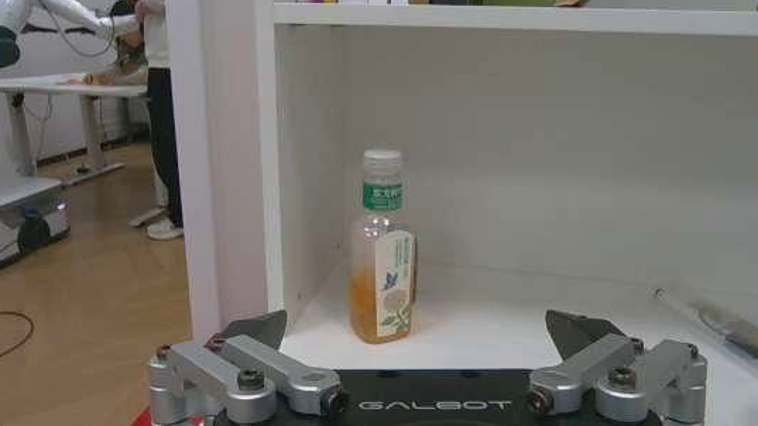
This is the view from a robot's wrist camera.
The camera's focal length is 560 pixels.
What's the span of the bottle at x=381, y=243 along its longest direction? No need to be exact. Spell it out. eight inches
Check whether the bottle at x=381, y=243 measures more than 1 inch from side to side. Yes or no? yes
